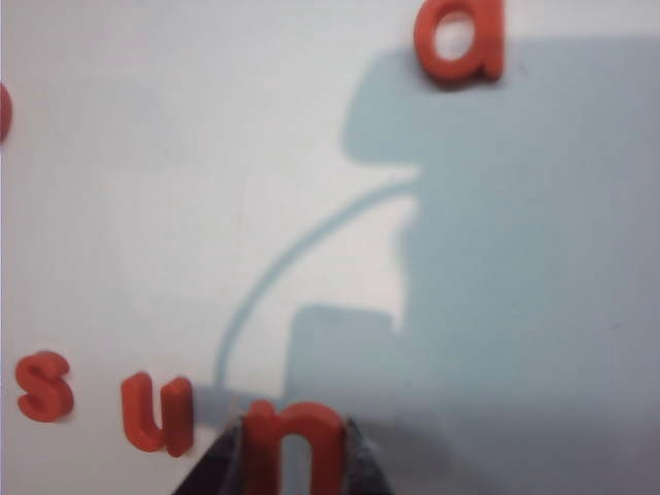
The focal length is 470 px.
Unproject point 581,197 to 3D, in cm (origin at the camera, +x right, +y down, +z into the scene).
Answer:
(5.7, -1.1, 10.9)

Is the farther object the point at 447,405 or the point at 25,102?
the point at 25,102

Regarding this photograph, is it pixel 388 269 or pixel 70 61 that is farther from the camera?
pixel 70 61

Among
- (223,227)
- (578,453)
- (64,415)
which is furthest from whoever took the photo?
(64,415)

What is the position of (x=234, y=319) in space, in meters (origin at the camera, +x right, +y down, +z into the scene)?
(-0.030, 0.022, 0.139)

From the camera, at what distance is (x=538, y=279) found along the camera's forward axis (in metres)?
0.11

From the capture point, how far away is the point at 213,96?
0.14 metres

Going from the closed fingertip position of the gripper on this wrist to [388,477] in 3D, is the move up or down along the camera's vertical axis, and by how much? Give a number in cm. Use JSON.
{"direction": "down", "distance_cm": 2.6}

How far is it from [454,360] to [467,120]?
0.198 ft

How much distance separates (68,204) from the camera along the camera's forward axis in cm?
15.4

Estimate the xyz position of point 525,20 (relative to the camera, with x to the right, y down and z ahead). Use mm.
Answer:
(44, -53, 110)

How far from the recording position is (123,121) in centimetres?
14.5

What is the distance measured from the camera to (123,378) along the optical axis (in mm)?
154

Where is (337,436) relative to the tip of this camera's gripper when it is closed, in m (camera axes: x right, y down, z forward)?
(0.009, 0.004, 0.007)

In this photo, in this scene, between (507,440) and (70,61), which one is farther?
(70,61)

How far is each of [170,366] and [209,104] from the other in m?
0.08

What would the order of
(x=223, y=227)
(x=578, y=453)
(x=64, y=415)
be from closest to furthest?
(x=578, y=453)
(x=223, y=227)
(x=64, y=415)

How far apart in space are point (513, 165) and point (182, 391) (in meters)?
0.11

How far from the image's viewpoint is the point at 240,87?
13.3 cm

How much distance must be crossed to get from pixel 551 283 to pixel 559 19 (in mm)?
61

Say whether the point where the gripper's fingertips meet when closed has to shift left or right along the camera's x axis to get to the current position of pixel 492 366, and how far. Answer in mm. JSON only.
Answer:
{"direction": "right", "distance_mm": 48}

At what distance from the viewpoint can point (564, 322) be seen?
0.11 m

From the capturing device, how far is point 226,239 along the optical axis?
13.8 centimetres

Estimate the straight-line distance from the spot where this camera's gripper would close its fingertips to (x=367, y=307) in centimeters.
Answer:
4.1

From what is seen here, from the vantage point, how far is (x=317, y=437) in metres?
0.10

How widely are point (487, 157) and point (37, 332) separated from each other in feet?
0.52

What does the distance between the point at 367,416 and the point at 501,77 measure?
0.09 meters
